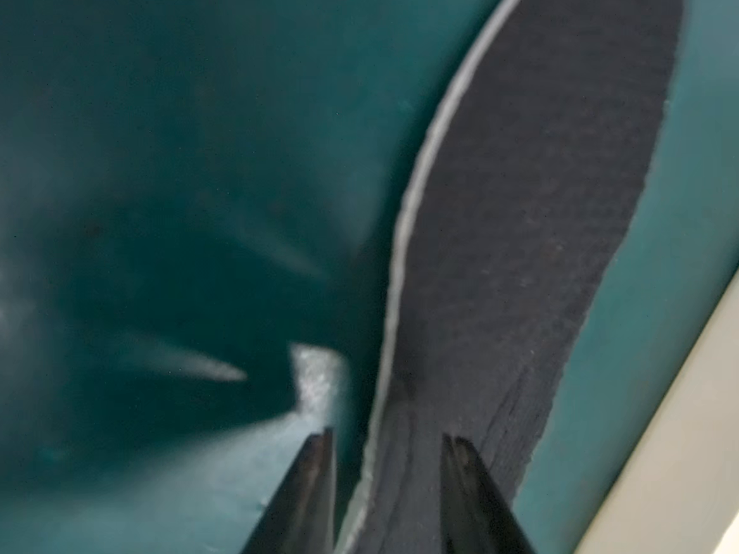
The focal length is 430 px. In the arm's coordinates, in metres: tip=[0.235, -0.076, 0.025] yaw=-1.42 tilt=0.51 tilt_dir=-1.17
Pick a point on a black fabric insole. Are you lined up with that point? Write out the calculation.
Black fabric insole: at (543, 157)
Where the gripper would land: (374, 432)
Error right in the picture ≈ 0.046 m
Error up in the picture ≈ 0.059 m
Picture right, in the arm's axes = (cos(yaw), sin(yaw)) = (cos(-1.42), sin(-1.42)) = (0.150, -0.989)
Picture up, in the arm's axes = (-sin(yaw), cos(yaw)) = (0.989, 0.150)
Move = error right × picture right + error up × picture up = 0.046 × (0.150, -0.989) + 0.059 × (0.989, 0.150) = (0.065, -0.037) m
Goal = tip + move = (0.235, -0.076) + (0.065, -0.037) = (0.300, -0.113) m
Distance to move = √(0.065² + (-0.037)²) = 0.075 m
Lined up (within 0.02 m)? 0.075 ≥ 0.02, so no
